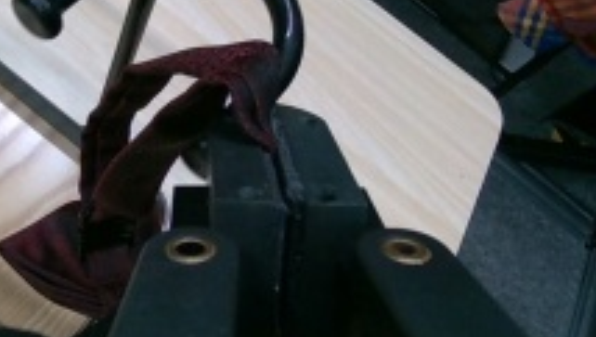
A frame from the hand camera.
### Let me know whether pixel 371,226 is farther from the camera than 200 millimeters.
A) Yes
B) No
B) No

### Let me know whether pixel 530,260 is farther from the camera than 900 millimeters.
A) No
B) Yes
B) Yes

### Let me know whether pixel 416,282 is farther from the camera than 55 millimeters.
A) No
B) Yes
B) Yes

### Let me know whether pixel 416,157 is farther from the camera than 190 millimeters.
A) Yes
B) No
A) Yes

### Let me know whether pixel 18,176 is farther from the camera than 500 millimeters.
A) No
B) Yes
A) No

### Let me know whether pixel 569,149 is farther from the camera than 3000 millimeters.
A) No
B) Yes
A) No

